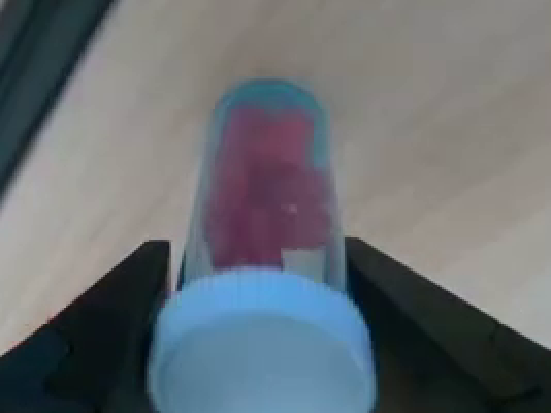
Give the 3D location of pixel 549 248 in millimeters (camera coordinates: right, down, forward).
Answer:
(54, 8, 143)

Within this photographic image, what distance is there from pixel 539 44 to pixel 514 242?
4.3 cm

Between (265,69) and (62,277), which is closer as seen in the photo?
(265,69)

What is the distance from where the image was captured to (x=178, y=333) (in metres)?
0.074

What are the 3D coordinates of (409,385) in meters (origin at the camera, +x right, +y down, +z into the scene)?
(0.014, 0.020, 0.078)

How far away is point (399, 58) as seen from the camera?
0.119 metres

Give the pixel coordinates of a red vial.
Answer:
(263,257)

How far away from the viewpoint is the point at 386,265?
9.6 cm

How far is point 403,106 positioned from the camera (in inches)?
4.89

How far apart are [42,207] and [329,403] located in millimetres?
85

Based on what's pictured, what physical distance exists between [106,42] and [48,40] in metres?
0.031

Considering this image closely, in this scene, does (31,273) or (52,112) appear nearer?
(52,112)

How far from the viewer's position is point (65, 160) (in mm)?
132

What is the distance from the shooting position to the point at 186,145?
5.09 inches

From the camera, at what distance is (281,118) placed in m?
0.114

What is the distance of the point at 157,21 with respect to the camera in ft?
0.376

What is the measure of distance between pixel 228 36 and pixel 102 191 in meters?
0.043

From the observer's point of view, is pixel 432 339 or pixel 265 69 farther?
pixel 265 69
